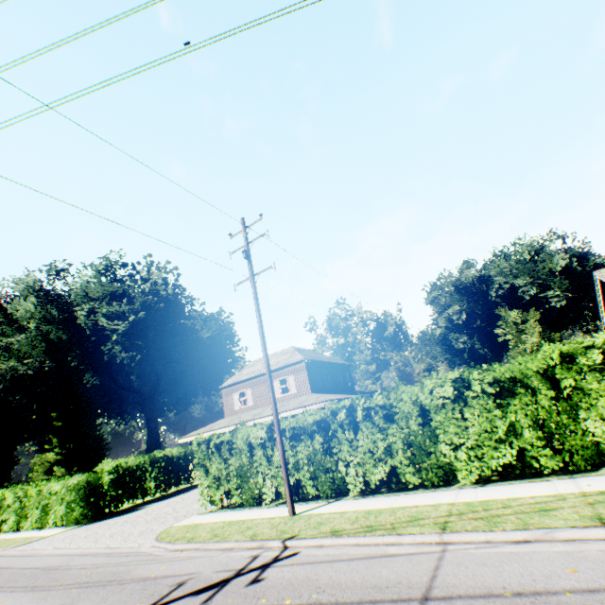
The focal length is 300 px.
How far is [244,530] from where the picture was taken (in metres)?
9.43

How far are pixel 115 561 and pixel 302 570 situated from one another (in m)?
7.41

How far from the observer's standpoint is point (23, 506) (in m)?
21.0

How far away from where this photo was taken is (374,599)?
4.74m

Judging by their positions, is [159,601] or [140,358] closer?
[159,601]

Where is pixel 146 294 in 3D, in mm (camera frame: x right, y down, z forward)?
(-25382, -1312, 49375)

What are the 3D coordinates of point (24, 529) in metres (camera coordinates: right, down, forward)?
(-18.26, 14.91, 19.84)

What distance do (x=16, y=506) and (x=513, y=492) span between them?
30781 mm

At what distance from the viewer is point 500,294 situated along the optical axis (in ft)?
170

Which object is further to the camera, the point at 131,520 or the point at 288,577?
the point at 131,520

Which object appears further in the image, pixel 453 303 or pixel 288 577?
pixel 453 303

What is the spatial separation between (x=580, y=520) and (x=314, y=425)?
308 inches

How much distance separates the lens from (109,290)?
156 ft

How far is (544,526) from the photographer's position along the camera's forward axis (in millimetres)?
5555

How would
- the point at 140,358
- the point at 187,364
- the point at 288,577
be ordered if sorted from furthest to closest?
1. the point at 187,364
2. the point at 140,358
3. the point at 288,577

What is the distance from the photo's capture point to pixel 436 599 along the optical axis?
14.5ft

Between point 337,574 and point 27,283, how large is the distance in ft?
205

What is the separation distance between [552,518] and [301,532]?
5731 mm

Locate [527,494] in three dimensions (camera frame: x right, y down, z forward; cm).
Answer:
(533, 457, 719)

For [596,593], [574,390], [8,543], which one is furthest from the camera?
[8,543]

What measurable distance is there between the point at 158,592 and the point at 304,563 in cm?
339

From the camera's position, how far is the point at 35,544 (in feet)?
50.2

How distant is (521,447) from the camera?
8.65m
